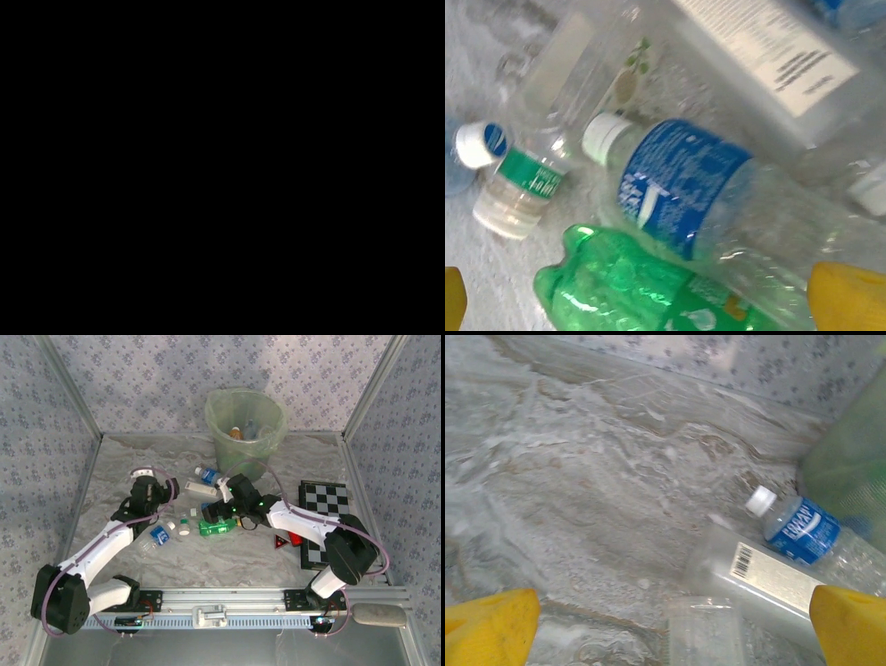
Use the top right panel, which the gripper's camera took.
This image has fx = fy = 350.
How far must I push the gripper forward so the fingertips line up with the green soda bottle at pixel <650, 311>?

36 millimeters

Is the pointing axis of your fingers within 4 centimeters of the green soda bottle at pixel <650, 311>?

Nope

